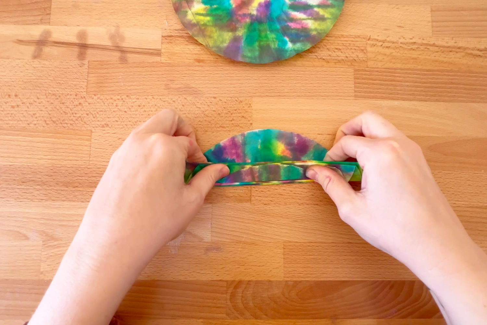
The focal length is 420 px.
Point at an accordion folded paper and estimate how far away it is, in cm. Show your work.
Pixel: (269, 158)
Opposite edges: (187, 162), (358, 165)
Apparent span = √((358 − 187)² + (165 − 162)²) = 171 px
Real span ≈ 19.5 cm
Depth = focal length × real span ÷ apparent span = 420 × 19.5 ÷ 171 = 47.9 cm
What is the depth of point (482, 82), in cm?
49.2
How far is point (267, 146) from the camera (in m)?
0.47
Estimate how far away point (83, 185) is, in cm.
46.5
